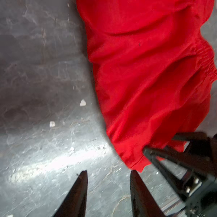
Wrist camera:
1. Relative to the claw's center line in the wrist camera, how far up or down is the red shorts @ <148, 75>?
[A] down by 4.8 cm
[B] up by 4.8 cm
[B] up by 4.8 cm
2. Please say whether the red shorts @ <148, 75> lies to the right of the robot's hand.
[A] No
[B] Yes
[B] Yes
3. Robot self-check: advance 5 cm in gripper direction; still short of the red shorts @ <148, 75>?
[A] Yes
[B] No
[A] Yes
